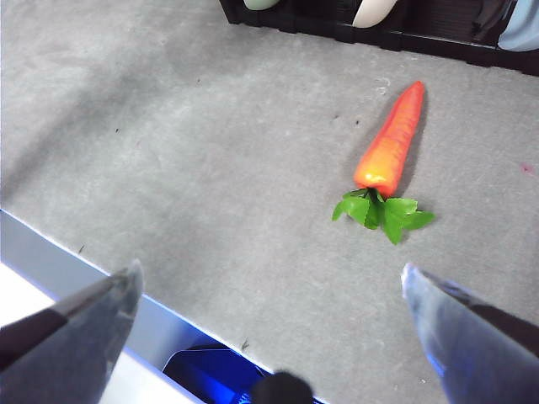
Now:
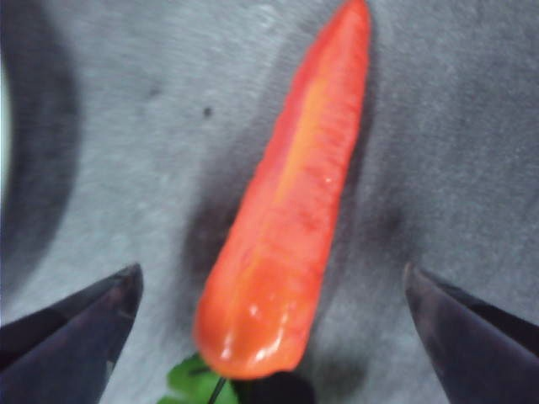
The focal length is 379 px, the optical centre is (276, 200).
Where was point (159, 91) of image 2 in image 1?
[338, 115]
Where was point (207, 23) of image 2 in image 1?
[358, 93]
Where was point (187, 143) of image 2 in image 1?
[348, 132]
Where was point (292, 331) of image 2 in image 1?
[392, 172]
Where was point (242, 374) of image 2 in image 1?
[374, 182]
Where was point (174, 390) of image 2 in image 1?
[346, 197]
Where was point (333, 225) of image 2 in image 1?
[407, 146]
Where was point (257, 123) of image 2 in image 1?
[377, 125]
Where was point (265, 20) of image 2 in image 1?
[382, 92]
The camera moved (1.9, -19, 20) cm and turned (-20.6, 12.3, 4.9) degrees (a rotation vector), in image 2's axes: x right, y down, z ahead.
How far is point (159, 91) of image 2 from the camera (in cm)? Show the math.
Match in image 1: (338, 115)
Lens distortion: small
With the camera's turn undone = (338, 115) rotated by (20.6, -12.3, -4.9) degrees = (244, -49)
Parallax in y = -49 − 91 = -140 px
Pixels from centre = -49 − 200 = -249 px
Depth = (focal length × move down − pixels from centre × move ahead) / parallax = (379 × (-19) − (-249) × 20) / (-140) = (-7201 − (-4980)) / (-140) = -2221 / (-140) = 15.9 cm
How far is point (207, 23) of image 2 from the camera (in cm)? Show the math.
Match in image 1: (358, 93)
Lens distortion: small
With the camera's turn undone = (358, 93) rotated by (20.6, -12.3, -4.9) degrees = (265, -79)
Parallax in y = -79 − 23 = -102 px
Pixels from centre = -79 − 200 = -279 px
Depth = (focal length × move down − pixels from centre × move ahead) / parallax = (379 × (-19) − (-279) × 20) / (-102) = (-7201 − (-5580)) / (-102) = -1621 / (-102) = 15.9 cm
